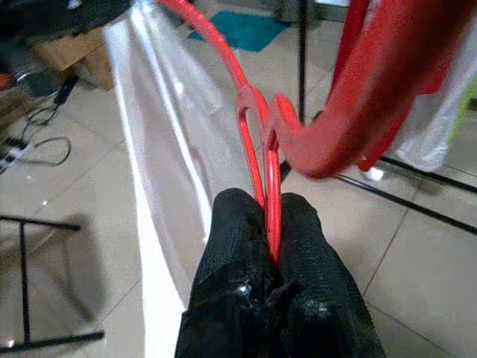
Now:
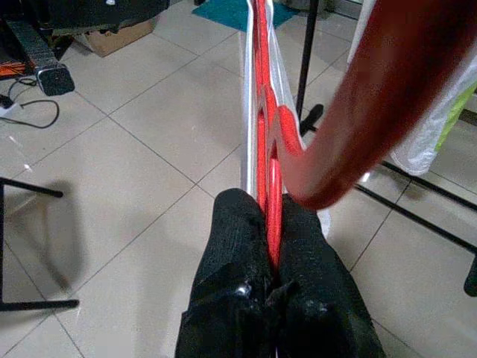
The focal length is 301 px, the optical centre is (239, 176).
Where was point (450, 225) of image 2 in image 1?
[472, 218]
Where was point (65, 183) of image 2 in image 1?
[82, 216]
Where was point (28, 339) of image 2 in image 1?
out of view
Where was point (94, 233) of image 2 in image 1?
[113, 262]
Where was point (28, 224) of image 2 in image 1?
[50, 260]
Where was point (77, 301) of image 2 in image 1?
[102, 332]
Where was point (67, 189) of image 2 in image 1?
[84, 222]
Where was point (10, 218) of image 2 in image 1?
[32, 255]
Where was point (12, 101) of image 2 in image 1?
[26, 143]
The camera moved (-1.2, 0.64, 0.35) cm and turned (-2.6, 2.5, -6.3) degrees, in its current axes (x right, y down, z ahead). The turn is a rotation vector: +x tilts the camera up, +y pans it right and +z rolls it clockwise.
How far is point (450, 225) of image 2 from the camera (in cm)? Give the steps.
In image 1: (472, 218)
Lens distortion: small
With the camera's turn undone = (472, 218) rotated by (2.6, -2.5, 6.3) degrees = (445, 227)
Disparity in x = 445 - 450 = -5 px, too small to triangulate
Depth by eye ≈ 86.9 cm
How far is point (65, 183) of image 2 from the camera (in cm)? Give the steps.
In image 1: (82, 216)
Lens distortion: small
With the camera's turn undone = (82, 216) rotated by (2.6, -2.5, 6.3) degrees = (63, 184)
Disparity in x = 63 - 65 = -2 px, too small to triangulate
Depth by eye ≈ 107.3 cm
